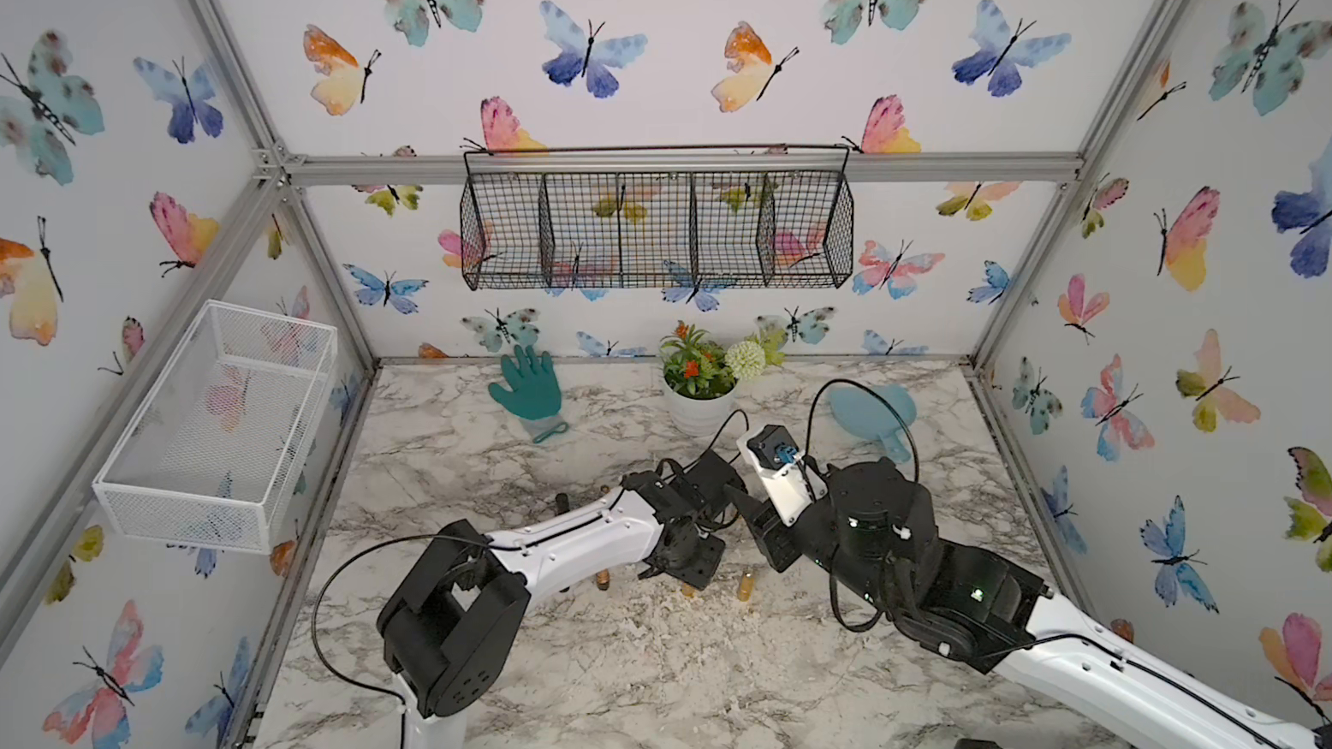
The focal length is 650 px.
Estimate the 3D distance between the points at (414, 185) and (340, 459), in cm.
49.4
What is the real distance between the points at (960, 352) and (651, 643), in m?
0.834
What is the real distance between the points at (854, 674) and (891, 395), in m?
0.543
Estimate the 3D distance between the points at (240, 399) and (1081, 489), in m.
1.292
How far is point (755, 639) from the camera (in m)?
0.899
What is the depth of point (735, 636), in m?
0.900
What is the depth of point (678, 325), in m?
1.019
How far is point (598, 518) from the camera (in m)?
0.590
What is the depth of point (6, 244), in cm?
59.3
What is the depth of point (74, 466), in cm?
59.3
